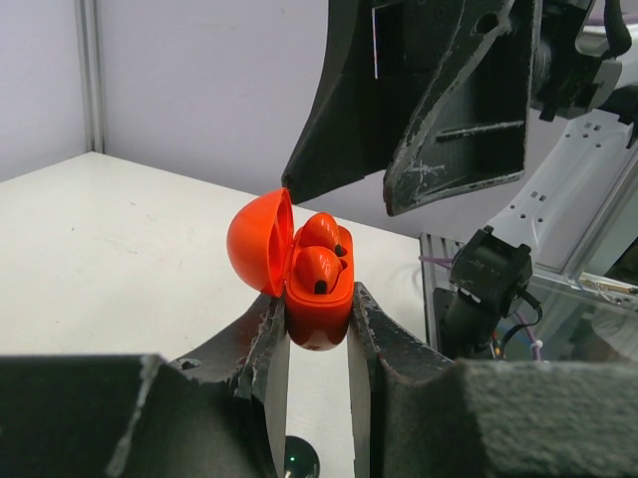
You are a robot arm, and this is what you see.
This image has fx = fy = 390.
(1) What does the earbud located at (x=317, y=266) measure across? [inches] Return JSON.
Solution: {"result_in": 0.5}
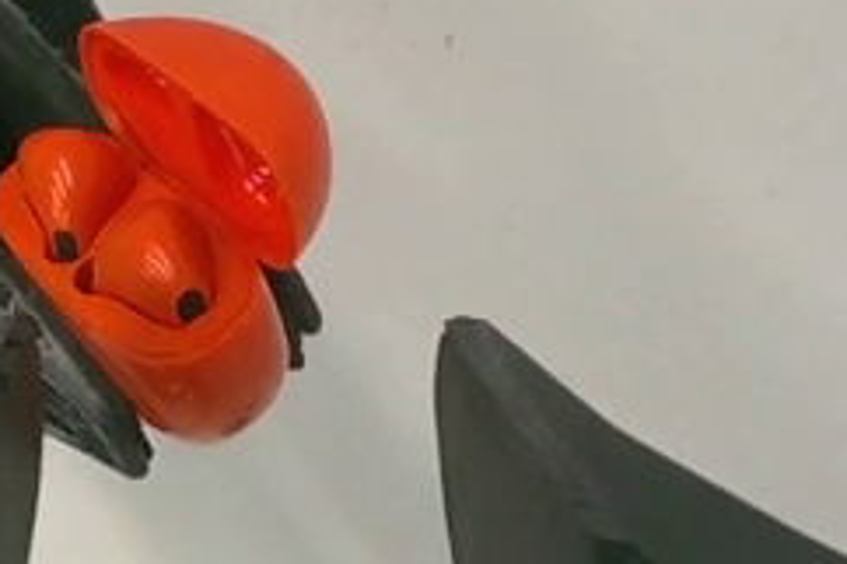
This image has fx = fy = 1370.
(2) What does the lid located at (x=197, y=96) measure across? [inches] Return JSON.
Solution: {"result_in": 0.8}
